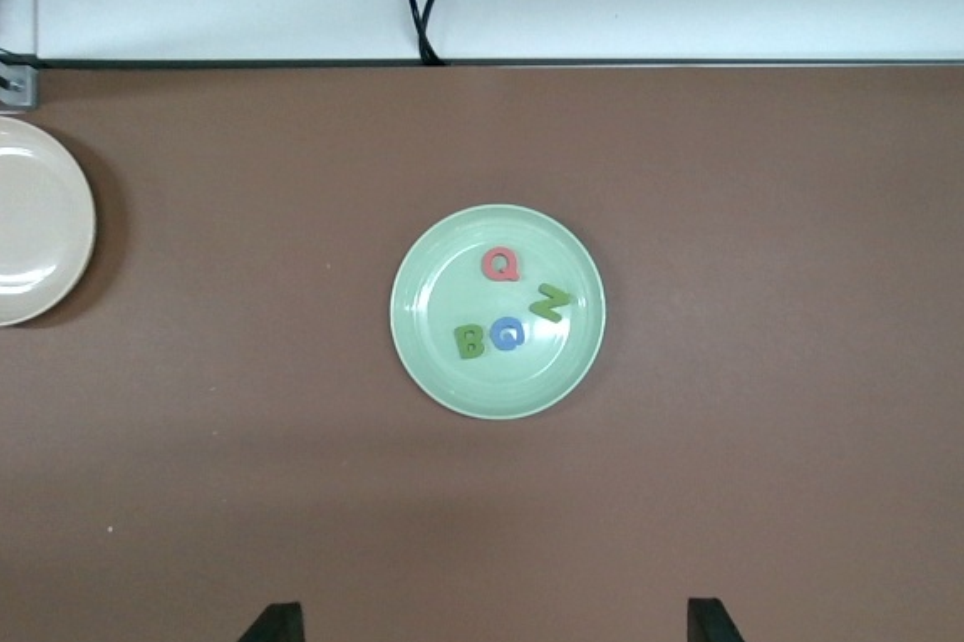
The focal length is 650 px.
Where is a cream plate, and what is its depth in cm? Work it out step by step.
Location: (32, 222)
Endpoints: (47, 133), (47, 310)
Span in the image = 310 − 133 = 177 px
Actual span ≈ 17.1 cm
Depth = focal length × actual span ÷ span in the image = 650 × 17.1 ÷ 177 = 62.8 cm
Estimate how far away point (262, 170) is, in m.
0.625
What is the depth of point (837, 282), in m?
0.614
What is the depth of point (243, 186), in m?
0.625
